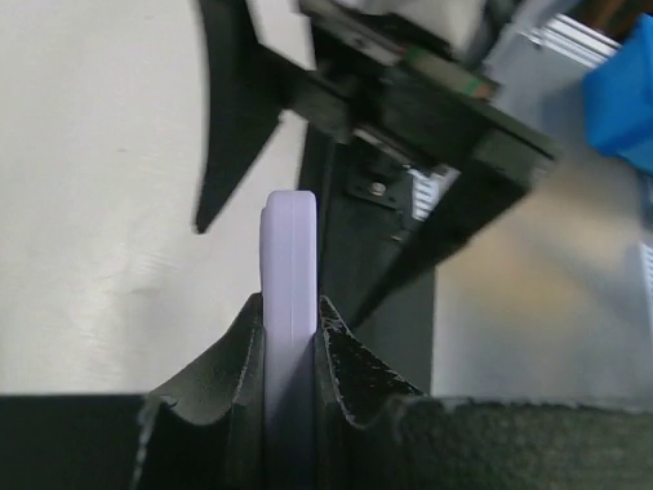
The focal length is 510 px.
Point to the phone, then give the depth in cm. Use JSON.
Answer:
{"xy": [292, 304], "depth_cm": 11.9}

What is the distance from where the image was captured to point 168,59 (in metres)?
0.492

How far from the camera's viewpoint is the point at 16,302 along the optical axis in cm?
36.8

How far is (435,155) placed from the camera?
21.8 centimetres

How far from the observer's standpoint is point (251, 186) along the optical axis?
48.9cm

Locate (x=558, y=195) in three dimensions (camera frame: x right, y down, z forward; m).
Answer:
(0.304, -0.065, 0.682)

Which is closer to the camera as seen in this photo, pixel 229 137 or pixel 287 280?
pixel 287 280

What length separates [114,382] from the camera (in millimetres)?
381

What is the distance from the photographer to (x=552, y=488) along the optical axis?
31mm

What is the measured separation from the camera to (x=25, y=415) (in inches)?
1.27

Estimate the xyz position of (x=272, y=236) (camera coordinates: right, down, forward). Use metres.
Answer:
(-0.013, -0.002, 0.124)

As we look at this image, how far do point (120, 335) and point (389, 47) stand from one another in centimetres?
31.7

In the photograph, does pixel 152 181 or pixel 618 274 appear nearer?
pixel 152 181

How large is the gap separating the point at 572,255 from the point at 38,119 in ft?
2.031

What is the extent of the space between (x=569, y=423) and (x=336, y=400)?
44 millimetres

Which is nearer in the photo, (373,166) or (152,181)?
(152,181)

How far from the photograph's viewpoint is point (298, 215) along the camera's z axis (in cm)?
12.6

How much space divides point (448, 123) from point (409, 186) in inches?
15.09
